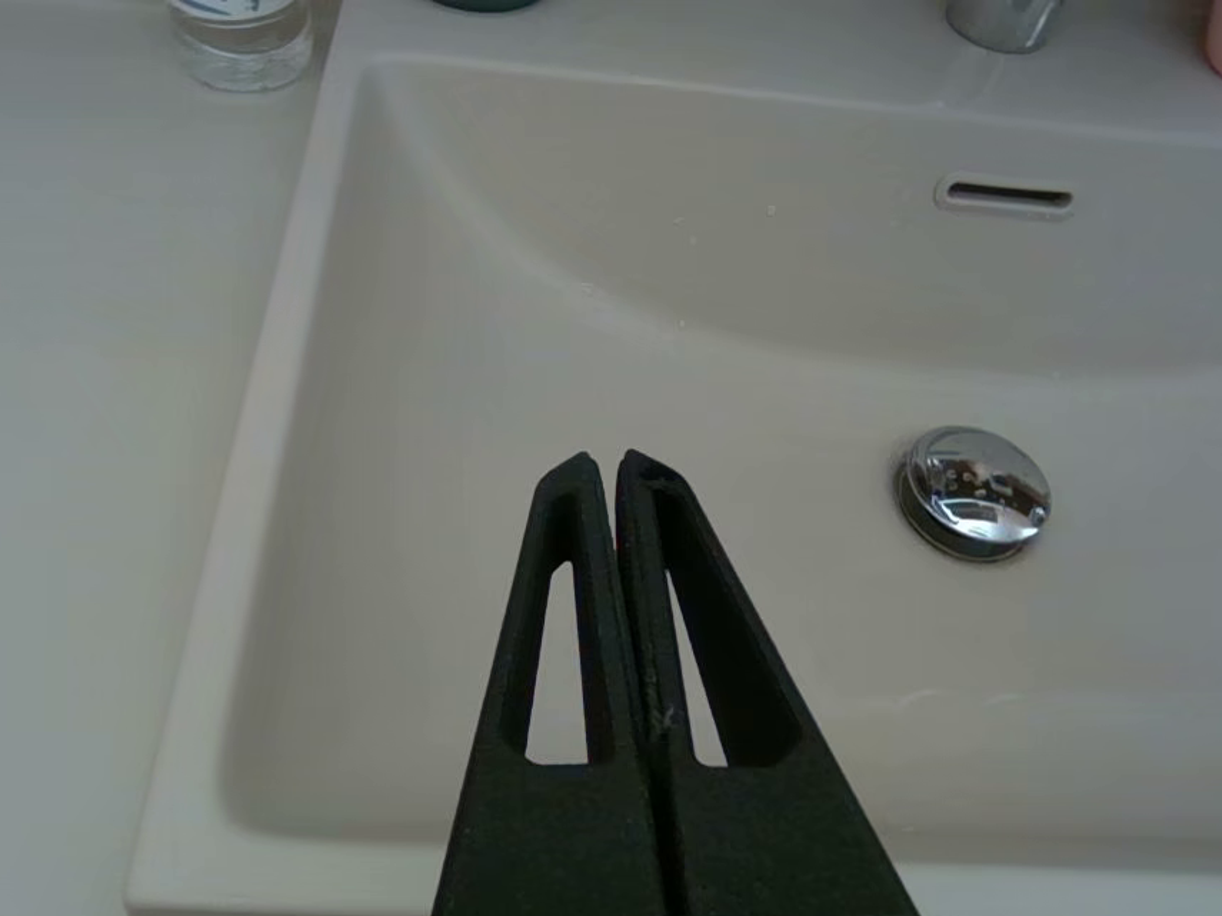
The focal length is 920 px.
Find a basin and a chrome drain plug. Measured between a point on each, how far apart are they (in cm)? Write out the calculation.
Basin: at (755, 330), depth ~ 46.3 cm
Chrome drain plug: at (975, 492), depth ~ 42.4 cm
Difference in the image plane ~ 12.4 cm
Depth difference = 46.3 - 42.4 = 3.9 cm
Straight-line distance = sqrt(difference in the image plane**2 + depth difference**2) = sqrt(12.4**2 + 3.9**2) = 13.0 cm
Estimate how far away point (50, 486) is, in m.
0.320
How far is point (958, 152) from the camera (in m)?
0.407
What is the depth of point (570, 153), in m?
0.407
